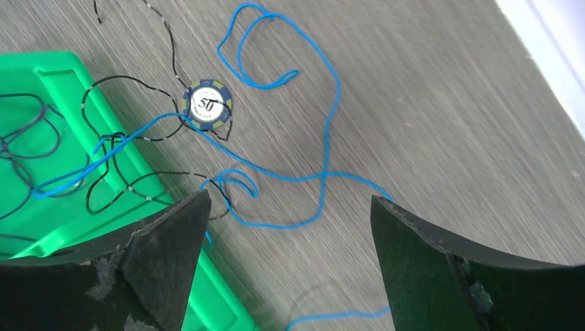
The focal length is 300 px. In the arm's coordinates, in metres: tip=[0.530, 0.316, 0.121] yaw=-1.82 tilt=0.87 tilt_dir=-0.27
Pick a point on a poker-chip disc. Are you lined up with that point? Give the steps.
Poker-chip disc: pixel (205, 96)
Spot straight below the gripper: (286, 185)
Error right in the image ~ -0.065 m
Error up in the image ~ 0.071 m
Image right, in the arm's axes = (cos(yaw), sin(yaw)) = (cos(-1.82), sin(-1.82)) = (-0.247, -0.969)
Image up, in the arm's axes = (-sin(yaw), cos(yaw)) = (0.969, -0.247)
Move = error right * image right + error up * image up = -0.065 * (-0.247, -0.969) + 0.071 * (0.969, -0.247) = (0.085, 0.045) m
Goal = tip + move = (0.530, 0.316) + (0.085, 0.045) = (0.615, 0.361) m
Length of the move = sqrt(0.085**2 + 0.045**2) = 0.096 m
Lined up (within 0.02 m)? 0.096 >= 0.02, so no
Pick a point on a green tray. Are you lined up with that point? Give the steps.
Green tray: pixel (47, 74)
Spot straight below the gripper: (286, 185)
Error right in the image ~ -0.158 m
Error up in the image ~ 0.076 m
Image right, in the arm's axes = (cos(yaw), sin(yaw)) = (cos(-1.82), sin(-1.82)) = (-0.247, -0.969)
Image up, in the arm's axes = (-sin(yaw), cos(yaw)) = (0.969, -0.247)
Move = error right * image right + error up * image up = -0.158 * (-0.247, -0.969) + 0.076 * (0.969, -0.247) = (0.113, 0.134) m
Goal = tip + move = (0.530, 0.316) + (0.113, 0.134) = (0.643, 0.450) m
Length of the move = sqrt(0.113**2 + 0.134**2) = 0.175 m
Lined up (within 0.02 m)? 0.175 >= 0.02, so no
